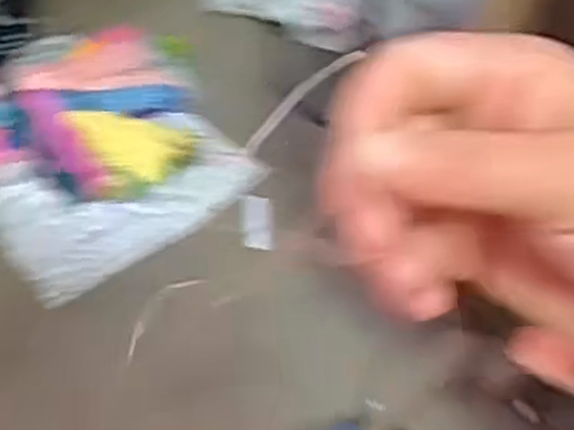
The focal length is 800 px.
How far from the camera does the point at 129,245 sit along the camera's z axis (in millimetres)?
1527

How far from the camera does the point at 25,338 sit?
1456 millimetres

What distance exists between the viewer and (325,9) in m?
1.789

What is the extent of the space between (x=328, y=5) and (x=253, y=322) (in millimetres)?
786

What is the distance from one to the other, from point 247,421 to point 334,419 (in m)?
0.144

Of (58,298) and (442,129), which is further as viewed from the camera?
(58,298)

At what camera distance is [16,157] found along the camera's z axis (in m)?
1.597

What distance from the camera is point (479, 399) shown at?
1.330 m

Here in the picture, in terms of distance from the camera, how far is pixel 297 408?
134.0cm

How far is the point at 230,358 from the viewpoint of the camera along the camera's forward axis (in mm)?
1354

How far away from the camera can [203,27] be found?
6.299 ft

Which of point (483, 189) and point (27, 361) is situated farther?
point (27, 361)

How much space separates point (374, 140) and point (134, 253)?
134.3 centimetres

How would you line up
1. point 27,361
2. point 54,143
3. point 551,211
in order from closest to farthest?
point 551,211, point 27,361, point 54,143

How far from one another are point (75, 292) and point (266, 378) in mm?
407

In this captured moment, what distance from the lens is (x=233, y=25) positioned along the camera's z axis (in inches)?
73.87

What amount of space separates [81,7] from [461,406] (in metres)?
1.237

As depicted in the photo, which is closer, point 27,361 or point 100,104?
point 27,361

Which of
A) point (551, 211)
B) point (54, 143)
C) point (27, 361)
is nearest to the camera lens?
point (551, 211)

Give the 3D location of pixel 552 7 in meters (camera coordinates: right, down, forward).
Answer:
(0.214, -0.171, 0.683)

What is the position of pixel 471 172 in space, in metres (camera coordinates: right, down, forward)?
(0.044, -0.011, 0.206)

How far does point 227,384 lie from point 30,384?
13.90 inches

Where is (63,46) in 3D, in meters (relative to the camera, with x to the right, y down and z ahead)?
(-0.537, -0.404, 1.858)
